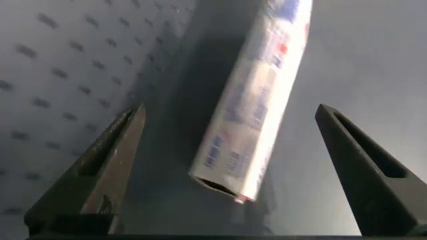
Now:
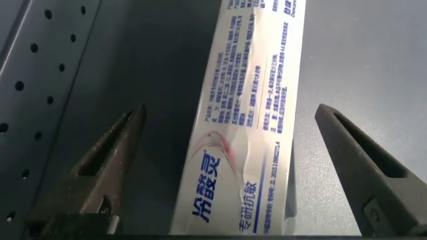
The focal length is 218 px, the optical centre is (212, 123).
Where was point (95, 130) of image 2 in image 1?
[161, 125]
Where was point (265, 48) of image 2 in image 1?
[256, 83]
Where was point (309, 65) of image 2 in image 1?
[306, 96]
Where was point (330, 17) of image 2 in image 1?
[329, 64]
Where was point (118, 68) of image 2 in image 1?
[181, 89]
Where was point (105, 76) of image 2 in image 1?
[172, 93]
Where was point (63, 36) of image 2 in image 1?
[154, 69]
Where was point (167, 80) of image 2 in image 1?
[208, 99]
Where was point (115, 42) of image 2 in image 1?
[181, 73]
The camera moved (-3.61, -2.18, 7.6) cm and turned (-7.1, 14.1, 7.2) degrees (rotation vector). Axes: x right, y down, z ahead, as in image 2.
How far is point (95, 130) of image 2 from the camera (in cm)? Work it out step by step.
In image 1: (161, 125)
Lens distortion: small
Corrected for the turn = (161, 125) rotated by (7.1, -14.1, -7.2) degrees = (98, 107)
Shift in y = 107 - 130 = -23 px
Pixels from centre = 107 - 123 = -16 px
Depth = (focal length * move down - pixels from centre * move ahead) / shift = (218 * (-2.18) - (-16) * 7.6) / (-23) = (-475.24 - (-121.6)) / (-23) = -353.64 / (-23) = 15.4 cm
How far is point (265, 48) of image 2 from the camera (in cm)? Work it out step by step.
In image 1: (256, 83)
Lens distortion: small
Corrected for the turn = (256, 83) rotated by (7.1, -14.1, -7.2) degrees = (195, 53)
Shift in x = 195 - 265 = -70 px
Pixels from centre = 195 - 212 = -17 px
Depth = (focal length * move right - pixels from centre * move ahead) / shift = (218 * (-3.61) - (-17) * 7.6) / (-70) = (-786.98 - (-129.2)) / (-70) = -657.78 / (-70) = 9.4 cm
